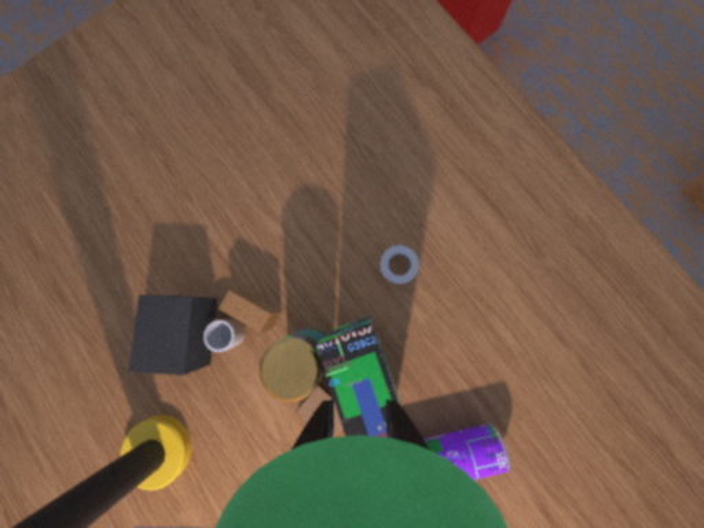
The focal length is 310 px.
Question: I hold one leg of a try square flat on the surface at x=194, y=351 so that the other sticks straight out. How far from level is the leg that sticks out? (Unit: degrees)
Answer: 0

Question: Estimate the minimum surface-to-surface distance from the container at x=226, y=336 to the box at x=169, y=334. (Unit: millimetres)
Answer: 7

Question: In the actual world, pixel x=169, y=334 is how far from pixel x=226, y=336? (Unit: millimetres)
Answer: 77

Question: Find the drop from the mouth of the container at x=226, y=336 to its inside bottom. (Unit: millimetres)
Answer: 38

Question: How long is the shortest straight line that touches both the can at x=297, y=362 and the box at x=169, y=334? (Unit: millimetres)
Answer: 111

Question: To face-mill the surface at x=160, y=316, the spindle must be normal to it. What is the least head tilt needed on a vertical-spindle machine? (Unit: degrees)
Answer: 0

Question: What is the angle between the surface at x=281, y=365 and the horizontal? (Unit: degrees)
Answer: 0

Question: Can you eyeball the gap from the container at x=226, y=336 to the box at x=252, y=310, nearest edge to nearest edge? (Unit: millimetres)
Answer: 12

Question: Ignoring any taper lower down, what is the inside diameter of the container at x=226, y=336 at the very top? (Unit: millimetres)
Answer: 35

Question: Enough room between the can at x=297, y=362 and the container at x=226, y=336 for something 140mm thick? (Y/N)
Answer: N.

